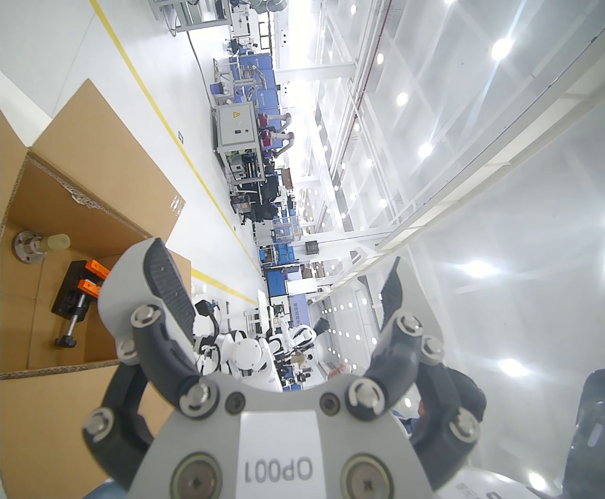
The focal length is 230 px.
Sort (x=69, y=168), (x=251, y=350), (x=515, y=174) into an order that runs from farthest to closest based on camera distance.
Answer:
1. (x=515, y=174)
2. (x=251, y=350)
3. (x=69, y=168)

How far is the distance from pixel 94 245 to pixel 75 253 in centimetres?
5.3

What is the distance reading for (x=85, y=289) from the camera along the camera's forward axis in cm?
39.9

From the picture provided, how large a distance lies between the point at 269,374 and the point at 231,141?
3.463 m

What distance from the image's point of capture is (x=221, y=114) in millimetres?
3392

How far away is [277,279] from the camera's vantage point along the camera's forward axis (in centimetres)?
577.2

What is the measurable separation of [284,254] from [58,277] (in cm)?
511.4

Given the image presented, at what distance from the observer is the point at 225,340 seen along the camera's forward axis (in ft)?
1.994

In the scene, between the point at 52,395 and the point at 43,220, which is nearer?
the point at 52,395

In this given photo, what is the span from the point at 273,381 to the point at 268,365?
41mm

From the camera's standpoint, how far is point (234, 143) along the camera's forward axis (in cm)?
333.7

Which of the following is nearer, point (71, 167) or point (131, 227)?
point (71, 167)

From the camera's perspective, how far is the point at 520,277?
212.6 centimetres

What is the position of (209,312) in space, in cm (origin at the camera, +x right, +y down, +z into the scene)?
(-22.1, 18.5, 63.1)

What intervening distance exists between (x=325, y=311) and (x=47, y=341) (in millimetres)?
6415

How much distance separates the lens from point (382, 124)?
13.452ft

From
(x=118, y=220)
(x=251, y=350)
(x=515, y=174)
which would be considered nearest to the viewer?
(x=118, y=220)

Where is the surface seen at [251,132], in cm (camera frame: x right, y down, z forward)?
(-55.0, -171.0, 336.8)

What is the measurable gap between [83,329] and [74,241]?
0.568 ft

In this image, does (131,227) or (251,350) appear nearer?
(131,227)

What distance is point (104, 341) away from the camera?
428mm

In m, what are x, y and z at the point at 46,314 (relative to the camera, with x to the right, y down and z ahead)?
(-0.417, 0.117, 0.359)

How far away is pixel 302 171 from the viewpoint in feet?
19.304
